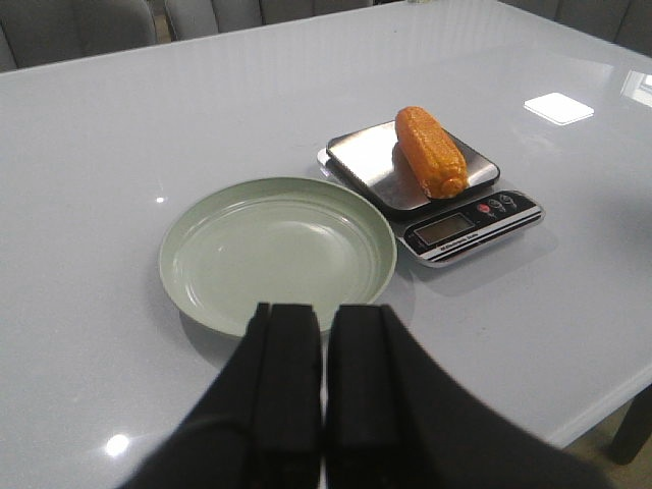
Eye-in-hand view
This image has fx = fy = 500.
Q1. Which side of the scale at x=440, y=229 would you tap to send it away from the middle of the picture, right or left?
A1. left

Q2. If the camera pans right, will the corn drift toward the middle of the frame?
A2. yes

